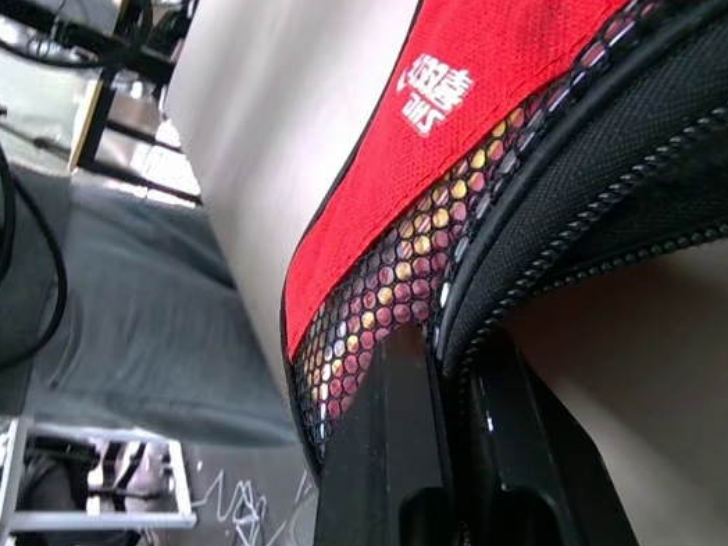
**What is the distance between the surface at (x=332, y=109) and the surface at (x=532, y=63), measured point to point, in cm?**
The distance is about 15.1 cm.

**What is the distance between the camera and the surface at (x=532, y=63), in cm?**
About 9.5 cm from the camera.

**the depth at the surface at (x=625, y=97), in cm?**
About 6.1 cm.

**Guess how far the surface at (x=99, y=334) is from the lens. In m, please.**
Maybe 0.503 m.

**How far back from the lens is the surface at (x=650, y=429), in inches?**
Maybe 3.6 in.

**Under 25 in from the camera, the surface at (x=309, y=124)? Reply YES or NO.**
YES

